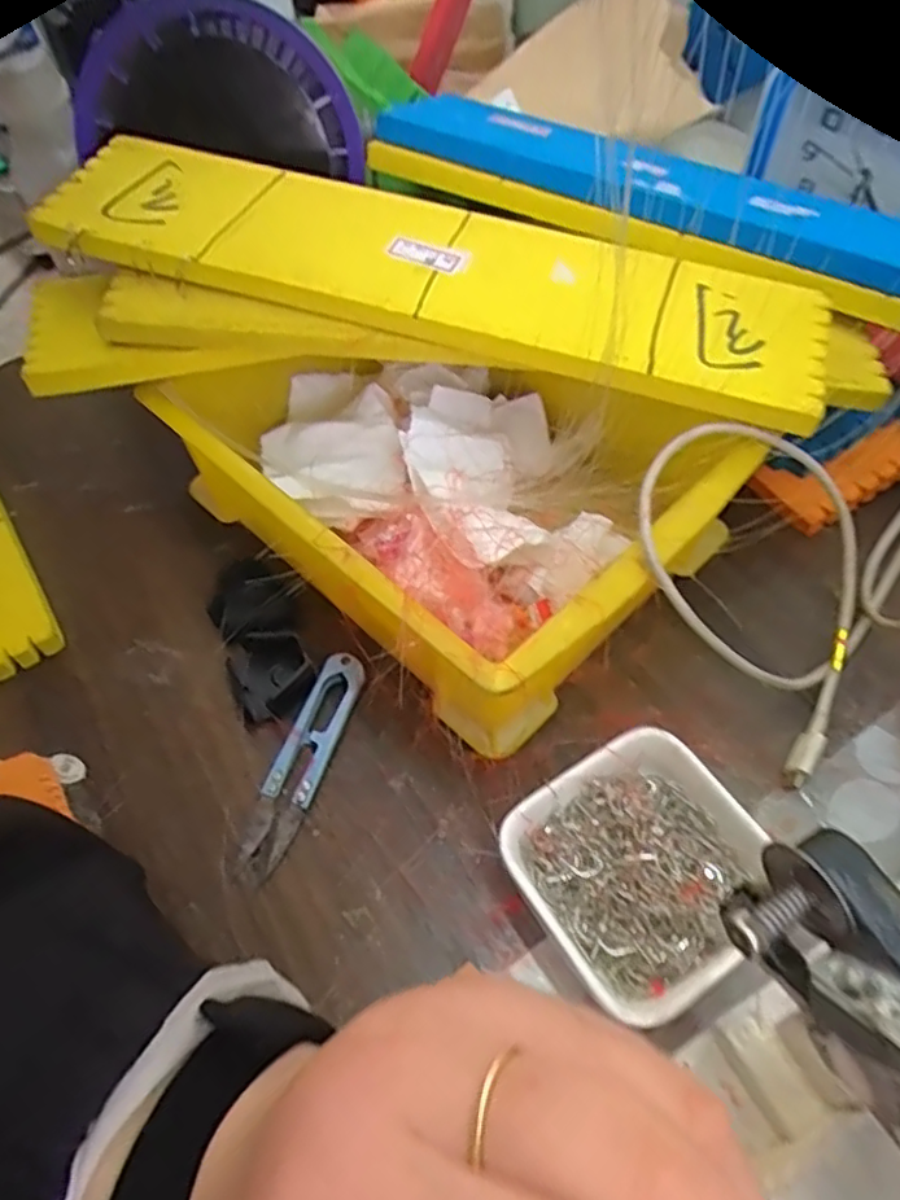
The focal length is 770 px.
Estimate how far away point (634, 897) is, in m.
0.263
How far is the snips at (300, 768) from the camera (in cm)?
32.4
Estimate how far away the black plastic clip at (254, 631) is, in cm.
35.1
